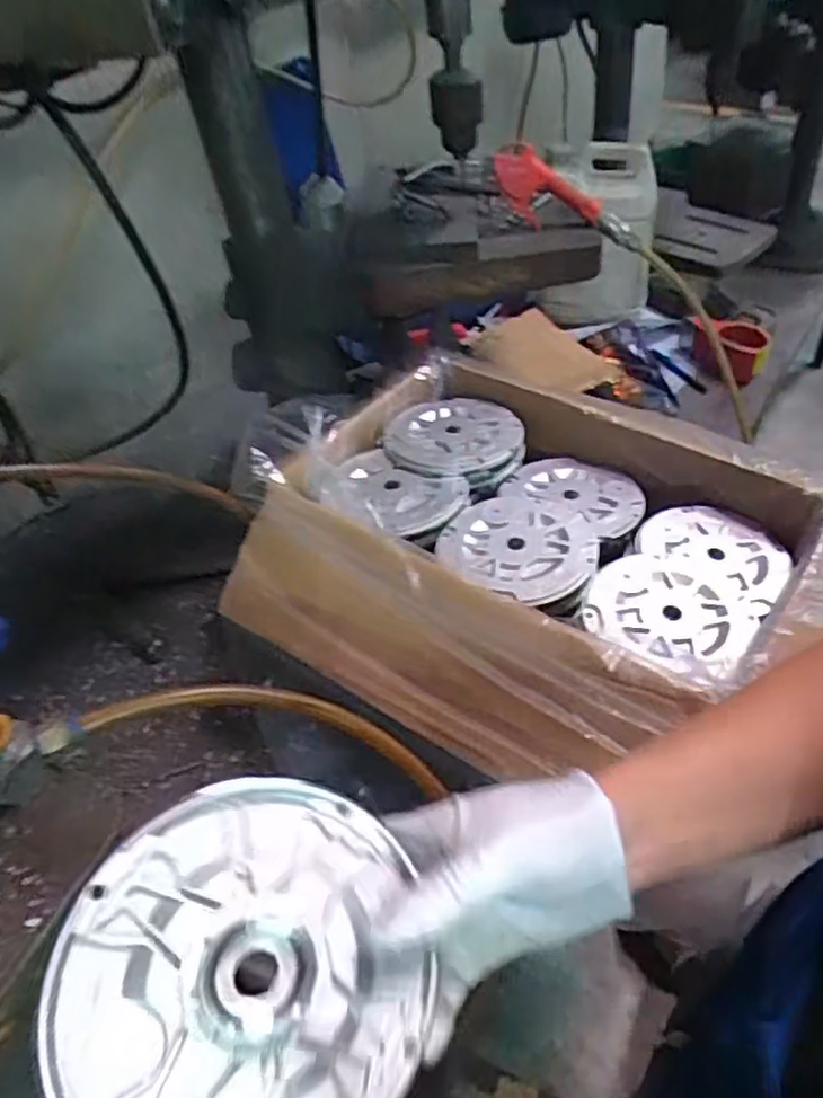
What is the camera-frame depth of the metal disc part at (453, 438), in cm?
76.2
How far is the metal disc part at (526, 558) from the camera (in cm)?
65.0
